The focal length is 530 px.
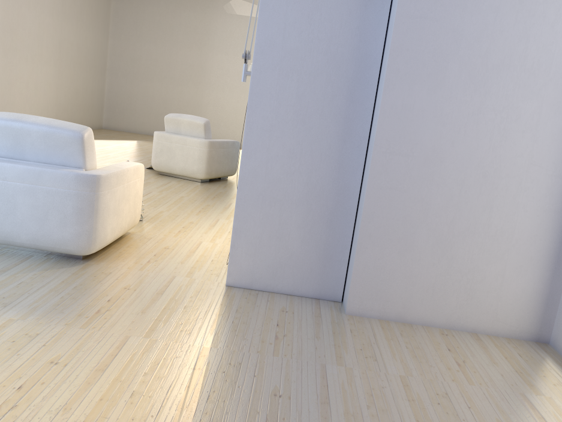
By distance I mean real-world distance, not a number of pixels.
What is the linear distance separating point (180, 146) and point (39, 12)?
4898 millimetres

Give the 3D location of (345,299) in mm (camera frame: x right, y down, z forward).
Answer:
(382, 520, 3141)

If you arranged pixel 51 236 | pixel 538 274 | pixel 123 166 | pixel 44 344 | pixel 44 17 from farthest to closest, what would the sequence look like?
pixel 44 17 > pixel 123 166 > pixel 51 236 > pixel 538 274 > pixel 44 344

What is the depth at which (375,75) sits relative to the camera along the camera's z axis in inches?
118

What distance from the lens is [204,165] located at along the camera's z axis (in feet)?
22.8

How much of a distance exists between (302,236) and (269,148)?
1.84 feet

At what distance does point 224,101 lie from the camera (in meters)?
13.3

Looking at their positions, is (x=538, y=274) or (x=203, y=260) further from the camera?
(x=203, y=260)

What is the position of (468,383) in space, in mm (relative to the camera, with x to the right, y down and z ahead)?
(852, 784, 2421)

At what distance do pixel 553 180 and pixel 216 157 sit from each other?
15.9ft

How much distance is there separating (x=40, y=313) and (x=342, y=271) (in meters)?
1.67

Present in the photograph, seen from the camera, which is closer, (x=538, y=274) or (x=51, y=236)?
(x=538, y=274)

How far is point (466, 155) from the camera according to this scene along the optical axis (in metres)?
2.87

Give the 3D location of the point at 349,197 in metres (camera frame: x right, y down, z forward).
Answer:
(0.40, -0.08, 3.13)

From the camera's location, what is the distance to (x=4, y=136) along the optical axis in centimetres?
323

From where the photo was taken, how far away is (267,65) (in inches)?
119

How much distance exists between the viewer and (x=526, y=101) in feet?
9.21

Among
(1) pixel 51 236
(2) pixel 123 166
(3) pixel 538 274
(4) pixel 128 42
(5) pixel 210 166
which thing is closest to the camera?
(3) pixel 538 274

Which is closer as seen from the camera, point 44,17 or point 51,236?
point 51,236

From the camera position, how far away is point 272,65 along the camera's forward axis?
3.01m

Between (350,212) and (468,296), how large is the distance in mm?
810

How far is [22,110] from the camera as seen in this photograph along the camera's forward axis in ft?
31.2

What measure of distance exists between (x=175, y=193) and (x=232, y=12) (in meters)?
8.25
